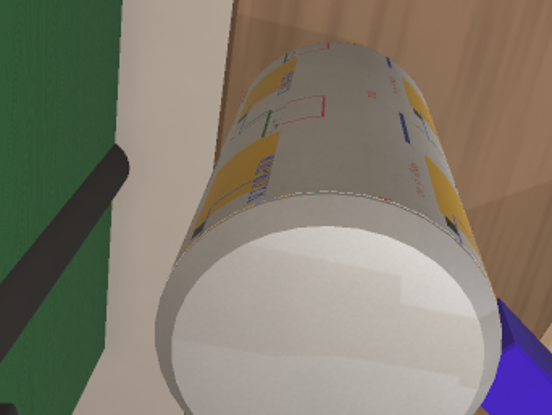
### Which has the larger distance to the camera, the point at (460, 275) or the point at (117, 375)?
My answer is the point at (117, 375).

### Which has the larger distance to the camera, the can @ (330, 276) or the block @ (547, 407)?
My answer is the block.

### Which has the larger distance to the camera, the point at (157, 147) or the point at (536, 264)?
My answer is the point at (157, 147).

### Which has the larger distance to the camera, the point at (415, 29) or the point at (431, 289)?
My answer is the point at (415, 29).

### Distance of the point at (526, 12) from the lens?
I'd say 214 mm.

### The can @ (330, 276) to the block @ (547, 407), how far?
Best guess: 164 mm.

